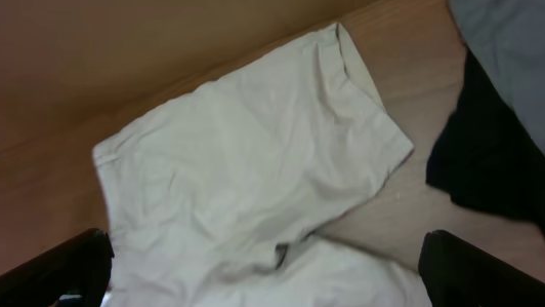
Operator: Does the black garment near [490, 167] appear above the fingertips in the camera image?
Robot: Yes.
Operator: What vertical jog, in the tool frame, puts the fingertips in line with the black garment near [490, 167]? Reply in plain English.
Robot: Move 13.8 cm down.
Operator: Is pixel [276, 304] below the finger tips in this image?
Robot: Yes.
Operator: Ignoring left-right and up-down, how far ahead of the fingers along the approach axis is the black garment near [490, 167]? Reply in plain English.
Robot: 26.5 cm forward.
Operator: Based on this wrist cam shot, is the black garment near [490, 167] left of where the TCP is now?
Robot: no
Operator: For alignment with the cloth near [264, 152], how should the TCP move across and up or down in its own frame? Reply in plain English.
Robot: It's 0.4 cm left and 19.2 cm down in the gripper's frame.
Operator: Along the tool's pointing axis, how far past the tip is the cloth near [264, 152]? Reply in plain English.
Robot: 39.9 cm forward.
